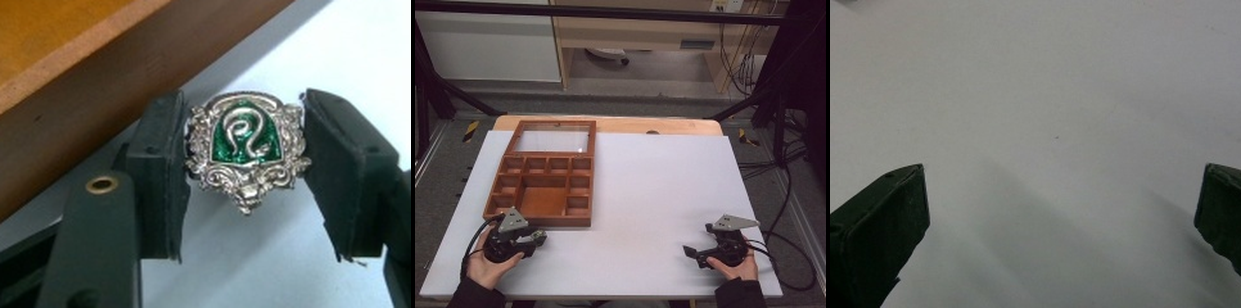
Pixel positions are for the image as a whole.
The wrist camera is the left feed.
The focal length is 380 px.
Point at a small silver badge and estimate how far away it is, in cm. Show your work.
Pixel: (247, 144)
Edge pixels: (238, 91), (254, 208)
Apparent size = sqrt((254 - 238)^2 + (208 - 91)^2) = 118 px
Physical size ≈ 2.9 cm
Distance from the camera = focal length * physical size / apparent size = 380 * 2.9 / 118 = 9.3 cm
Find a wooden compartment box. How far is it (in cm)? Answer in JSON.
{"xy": [98, 65], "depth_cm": 9.8}
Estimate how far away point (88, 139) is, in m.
0.123
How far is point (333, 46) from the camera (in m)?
0.155
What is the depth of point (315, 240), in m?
0.121
